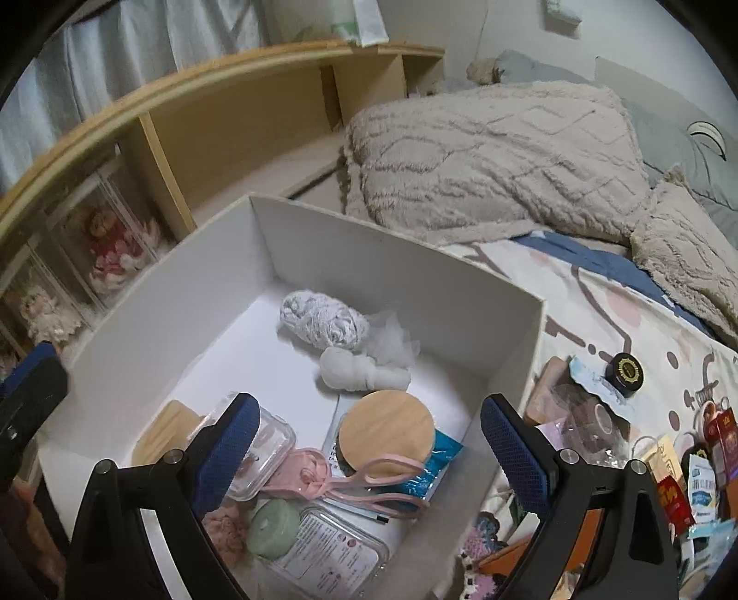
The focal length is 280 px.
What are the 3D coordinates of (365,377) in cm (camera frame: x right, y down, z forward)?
(-0.5, 4.5, 21.5)

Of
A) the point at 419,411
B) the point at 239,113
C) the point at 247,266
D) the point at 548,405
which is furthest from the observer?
the point at 239,113

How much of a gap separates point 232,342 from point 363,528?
0.701 feet

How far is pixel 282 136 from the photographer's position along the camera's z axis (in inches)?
25.74

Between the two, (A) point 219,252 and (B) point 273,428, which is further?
(A) point 219,252

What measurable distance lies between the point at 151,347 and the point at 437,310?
247 millimetres

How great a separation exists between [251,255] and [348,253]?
118 millimetres

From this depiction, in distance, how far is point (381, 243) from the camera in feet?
0.627

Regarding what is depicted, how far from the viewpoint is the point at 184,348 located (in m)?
0.235

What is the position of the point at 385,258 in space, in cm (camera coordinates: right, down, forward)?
(1.0, -4.2, 19.9)

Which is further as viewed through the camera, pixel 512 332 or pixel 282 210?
pixel 282 210

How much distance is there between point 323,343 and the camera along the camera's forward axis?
233mm

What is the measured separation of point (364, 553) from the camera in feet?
0.498

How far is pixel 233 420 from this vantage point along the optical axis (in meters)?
0.086

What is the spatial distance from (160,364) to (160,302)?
2.53 inches

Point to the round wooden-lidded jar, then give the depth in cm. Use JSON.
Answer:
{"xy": [386, 432], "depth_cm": 18.1}

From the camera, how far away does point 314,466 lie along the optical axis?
17.7 cm

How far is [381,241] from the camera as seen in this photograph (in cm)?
19.0

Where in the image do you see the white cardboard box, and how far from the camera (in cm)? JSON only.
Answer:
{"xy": [397, 259], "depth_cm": 19.4}
